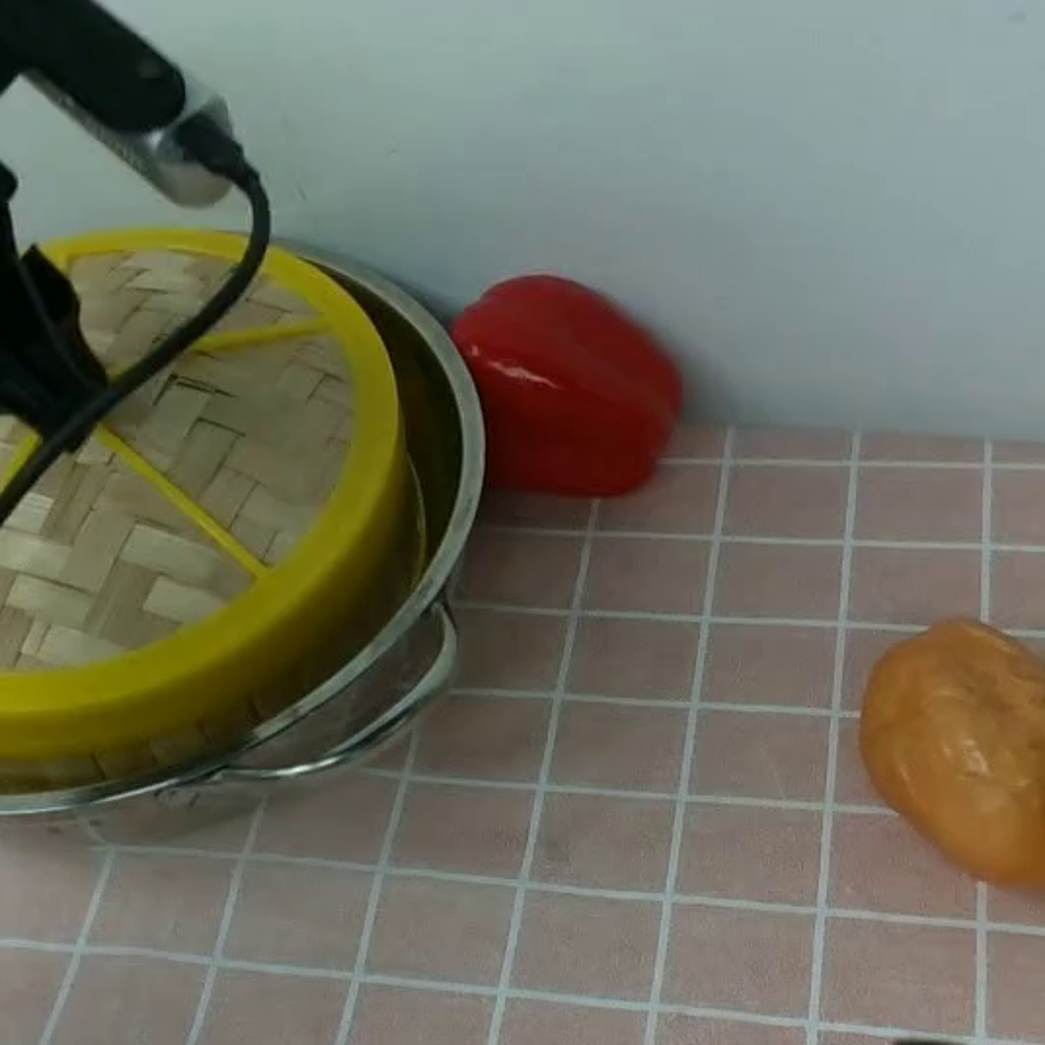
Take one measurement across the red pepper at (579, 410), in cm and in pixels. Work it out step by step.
Physical span ≈ 8.4 cm
Endpoints: (546, 276), (601, 496)
Span in pixels = √((601 − 546)² + (496 − 276)²) = 227 px
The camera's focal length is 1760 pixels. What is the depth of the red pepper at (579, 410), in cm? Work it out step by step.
Depth = focal length × physical span ÷ span in pixels = 1760 × 8.4 ÷ 227 = 65.1 cm
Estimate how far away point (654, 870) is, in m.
0.581
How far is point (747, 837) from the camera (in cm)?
58.3
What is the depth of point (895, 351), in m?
0.661
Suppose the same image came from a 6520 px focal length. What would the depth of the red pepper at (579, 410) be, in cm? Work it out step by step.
Depth = focal length × physical span ÷ span in pixels = 6520 × 8.4 ÷ 227 = 241.3 cm
